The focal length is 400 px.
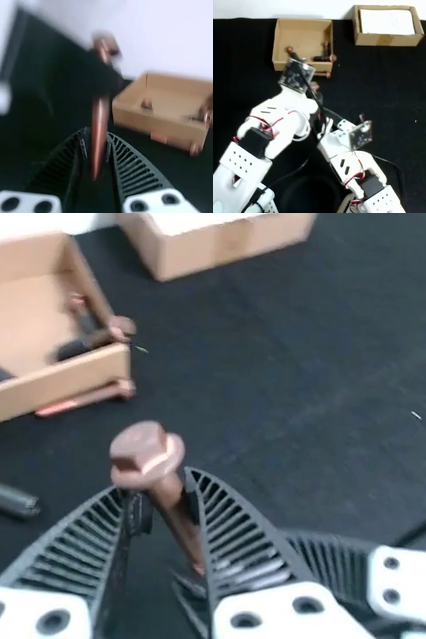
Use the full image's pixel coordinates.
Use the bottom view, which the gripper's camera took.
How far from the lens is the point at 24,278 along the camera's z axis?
0.406 m

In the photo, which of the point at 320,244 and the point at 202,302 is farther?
the point at 320,244

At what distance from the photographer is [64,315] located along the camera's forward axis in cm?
38.7

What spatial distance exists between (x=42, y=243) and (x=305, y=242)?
1.015ft

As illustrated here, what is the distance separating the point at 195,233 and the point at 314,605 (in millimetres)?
412

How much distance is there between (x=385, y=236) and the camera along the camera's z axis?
532 mm

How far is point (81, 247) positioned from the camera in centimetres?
44.8

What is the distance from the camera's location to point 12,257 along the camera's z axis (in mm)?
388

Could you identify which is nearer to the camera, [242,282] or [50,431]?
[50,431]

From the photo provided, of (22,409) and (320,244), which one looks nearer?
(22,409)

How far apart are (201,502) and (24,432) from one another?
25.7 centimetres

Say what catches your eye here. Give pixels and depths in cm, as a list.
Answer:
- loose dark sleeve [8, 498]: 28.1 cm
- copper bolt [147, 453]: 10.8 cm

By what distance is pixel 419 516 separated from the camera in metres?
0.319

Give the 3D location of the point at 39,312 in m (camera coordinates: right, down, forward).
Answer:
(-0.168, -0.111, 0.384)

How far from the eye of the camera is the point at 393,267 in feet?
1.626

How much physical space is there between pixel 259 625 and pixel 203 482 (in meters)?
0.054

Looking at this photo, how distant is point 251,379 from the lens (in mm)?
375

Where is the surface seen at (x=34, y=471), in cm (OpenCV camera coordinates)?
(-13.6, 3.5, 30.1)
